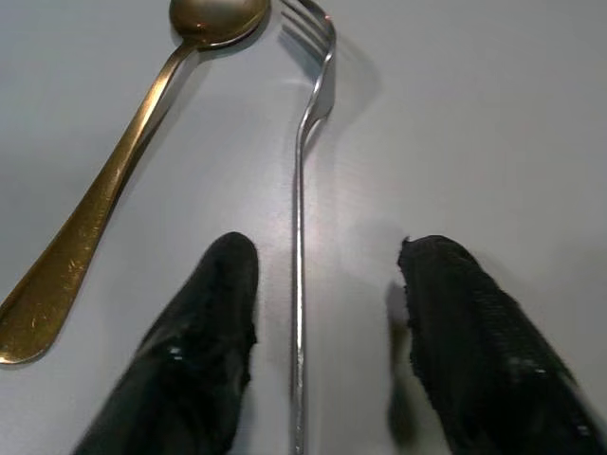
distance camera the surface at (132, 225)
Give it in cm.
Roughly 12.4cm.

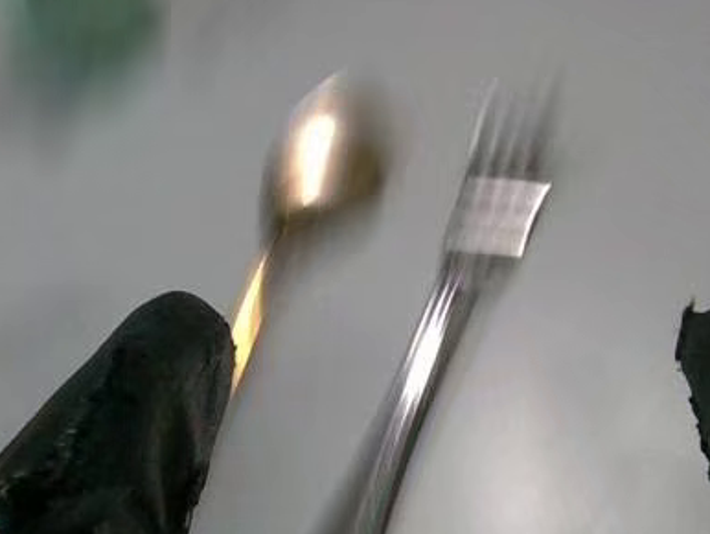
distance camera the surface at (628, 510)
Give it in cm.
Roughly 13.5cm.

